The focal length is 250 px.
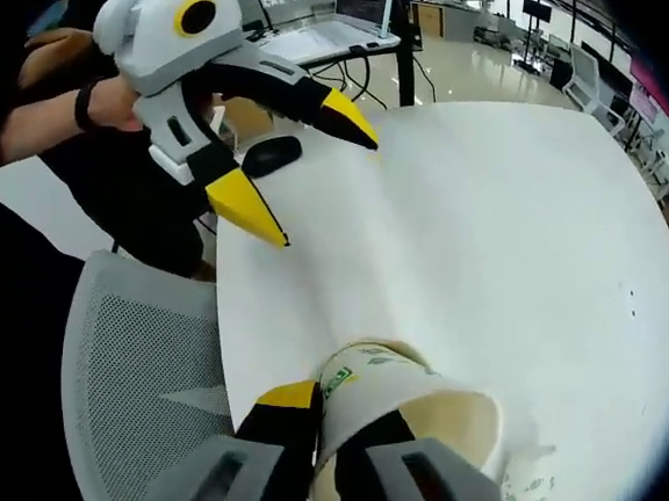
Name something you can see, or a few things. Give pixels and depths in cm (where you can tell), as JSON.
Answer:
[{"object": "laptop", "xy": [352, 5]}, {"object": "held cup", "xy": [410, 411]}, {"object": "grey mesh chair", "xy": [143, 394]}, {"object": "black mouse", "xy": [273, 154], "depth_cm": 35.3}]

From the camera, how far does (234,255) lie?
0.979ft

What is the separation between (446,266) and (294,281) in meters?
0.169

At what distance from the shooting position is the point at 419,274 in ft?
0.809

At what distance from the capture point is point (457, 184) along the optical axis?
0.965 feet

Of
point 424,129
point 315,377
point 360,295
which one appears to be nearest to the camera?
point 315,377

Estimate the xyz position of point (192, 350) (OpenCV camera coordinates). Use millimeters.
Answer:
(-172, 121, 240)

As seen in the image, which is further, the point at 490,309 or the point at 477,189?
the point at 477,189

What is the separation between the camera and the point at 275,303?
258 mm

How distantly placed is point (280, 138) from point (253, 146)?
0.046 meters

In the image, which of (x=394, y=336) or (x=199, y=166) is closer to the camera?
(x=199, y=166)

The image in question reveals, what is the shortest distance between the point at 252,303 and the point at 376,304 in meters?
0.138

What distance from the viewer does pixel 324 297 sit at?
25.2 cm

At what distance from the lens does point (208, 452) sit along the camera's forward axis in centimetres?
4.1

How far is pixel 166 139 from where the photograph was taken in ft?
0.332

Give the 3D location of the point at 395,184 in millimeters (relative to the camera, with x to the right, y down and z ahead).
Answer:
(81, -87, 308)

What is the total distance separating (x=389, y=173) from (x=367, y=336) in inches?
8.59

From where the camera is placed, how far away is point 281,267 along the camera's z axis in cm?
27.8
